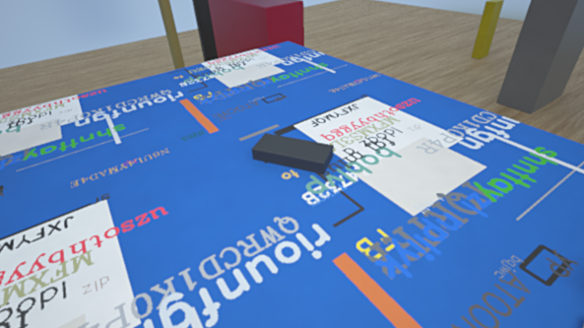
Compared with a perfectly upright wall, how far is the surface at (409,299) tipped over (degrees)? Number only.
90
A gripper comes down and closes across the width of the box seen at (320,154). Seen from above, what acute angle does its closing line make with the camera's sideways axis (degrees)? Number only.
66
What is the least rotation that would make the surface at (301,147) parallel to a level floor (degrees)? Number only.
0
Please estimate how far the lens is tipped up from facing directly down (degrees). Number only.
53
